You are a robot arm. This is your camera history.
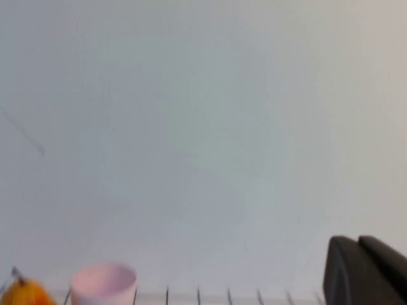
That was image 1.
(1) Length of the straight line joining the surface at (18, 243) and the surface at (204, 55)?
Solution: Approximately 35.3 centimetres
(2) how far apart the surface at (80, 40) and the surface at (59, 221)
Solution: Approximately 24.1 centimetres
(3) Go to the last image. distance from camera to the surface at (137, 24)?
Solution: Approximately 48.3 centimetres
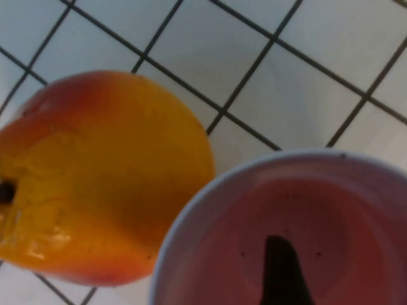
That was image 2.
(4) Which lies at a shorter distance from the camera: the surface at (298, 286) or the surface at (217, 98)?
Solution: The surface at (298, 286)
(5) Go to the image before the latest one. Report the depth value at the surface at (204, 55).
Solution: Approximately 49.7 centimetres
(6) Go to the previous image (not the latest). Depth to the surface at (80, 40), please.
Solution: Approximately 48.2 centimetres
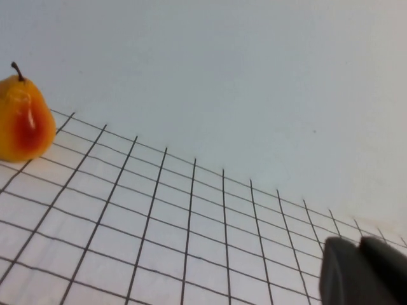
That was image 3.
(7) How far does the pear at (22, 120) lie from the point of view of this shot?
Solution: Approximately 39.9 centimetres
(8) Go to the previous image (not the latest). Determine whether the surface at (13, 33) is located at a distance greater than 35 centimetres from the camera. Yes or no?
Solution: No
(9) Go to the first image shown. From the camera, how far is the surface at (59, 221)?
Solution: Approximately 52.4 centimetres
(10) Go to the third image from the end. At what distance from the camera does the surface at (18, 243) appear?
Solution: Approximately 52.3 centimetres
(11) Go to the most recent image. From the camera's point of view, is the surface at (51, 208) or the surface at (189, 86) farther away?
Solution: The surface at (189, 86)
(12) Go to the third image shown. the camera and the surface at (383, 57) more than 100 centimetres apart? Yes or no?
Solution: No
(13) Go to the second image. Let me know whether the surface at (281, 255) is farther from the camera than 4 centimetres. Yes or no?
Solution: Yes
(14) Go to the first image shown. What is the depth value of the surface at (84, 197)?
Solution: Approximately 52.1 centimetres
